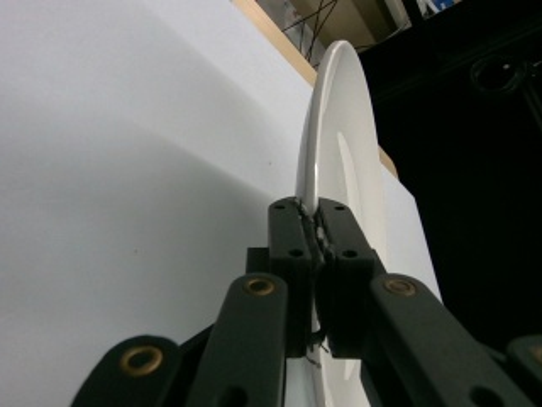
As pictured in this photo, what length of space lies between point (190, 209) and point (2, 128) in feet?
0.311

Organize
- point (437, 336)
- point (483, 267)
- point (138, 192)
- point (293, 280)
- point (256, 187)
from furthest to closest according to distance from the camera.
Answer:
point (483, 267), point (256, 187), point (138, 192), point (293, 280), point (437, 336)

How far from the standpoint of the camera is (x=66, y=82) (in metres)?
0.165

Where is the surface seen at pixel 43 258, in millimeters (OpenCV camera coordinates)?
(-84, 20, 135)

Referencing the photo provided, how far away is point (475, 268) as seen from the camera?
41.77 inches

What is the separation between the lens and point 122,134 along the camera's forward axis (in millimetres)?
183

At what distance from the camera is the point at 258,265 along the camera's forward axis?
91 mm

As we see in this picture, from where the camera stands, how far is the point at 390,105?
101.4 cm

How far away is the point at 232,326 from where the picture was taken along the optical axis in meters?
0.059

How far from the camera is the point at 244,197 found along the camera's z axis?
0.256 metres

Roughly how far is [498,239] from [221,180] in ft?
3.431

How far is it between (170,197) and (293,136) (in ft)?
0.628

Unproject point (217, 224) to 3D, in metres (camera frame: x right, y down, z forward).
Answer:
(-0.032, 0.013, 0.223)

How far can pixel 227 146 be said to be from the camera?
0.258m

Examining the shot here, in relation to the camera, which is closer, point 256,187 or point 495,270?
point 256,187

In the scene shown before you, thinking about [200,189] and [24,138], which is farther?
[200,189]

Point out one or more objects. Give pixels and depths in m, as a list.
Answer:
- plate (336,128): 0.227 m
